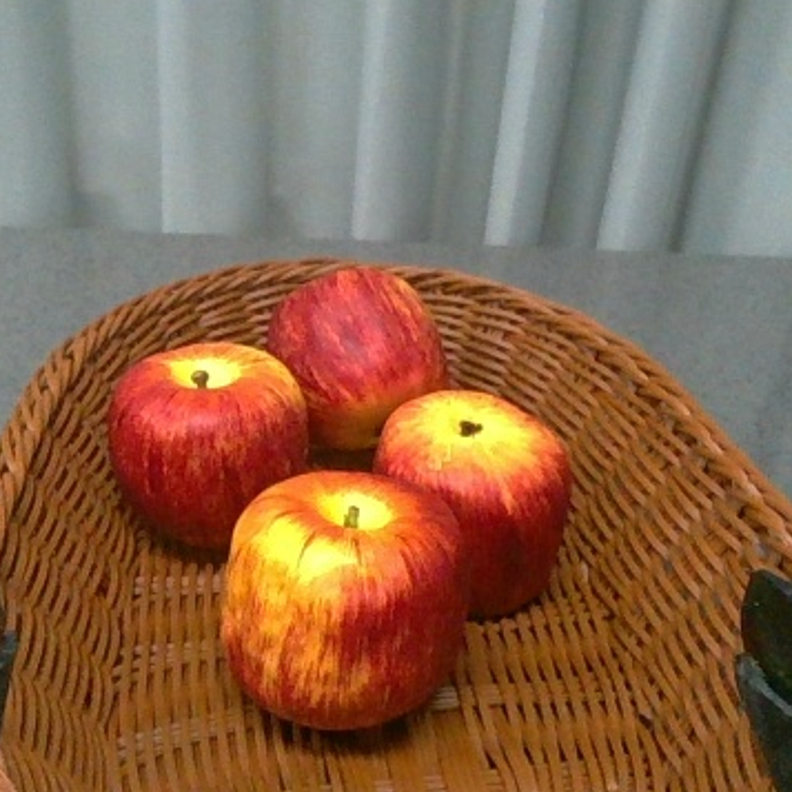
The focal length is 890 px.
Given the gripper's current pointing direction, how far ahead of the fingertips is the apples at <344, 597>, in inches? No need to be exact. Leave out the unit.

4

